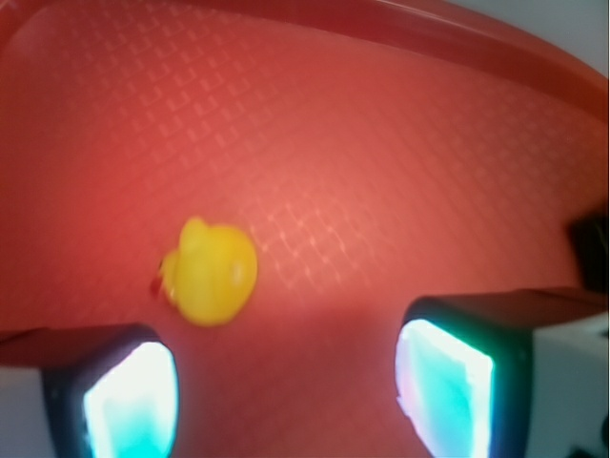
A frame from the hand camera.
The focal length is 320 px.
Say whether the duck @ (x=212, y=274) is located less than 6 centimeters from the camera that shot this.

Nope.

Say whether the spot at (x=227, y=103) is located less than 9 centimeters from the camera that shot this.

Nope.

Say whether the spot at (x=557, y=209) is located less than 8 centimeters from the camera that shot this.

Nope.

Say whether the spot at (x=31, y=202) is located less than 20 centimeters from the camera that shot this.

Yep.

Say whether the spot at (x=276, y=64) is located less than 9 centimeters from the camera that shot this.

Nope.

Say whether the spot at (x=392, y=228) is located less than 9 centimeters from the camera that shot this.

Nope.

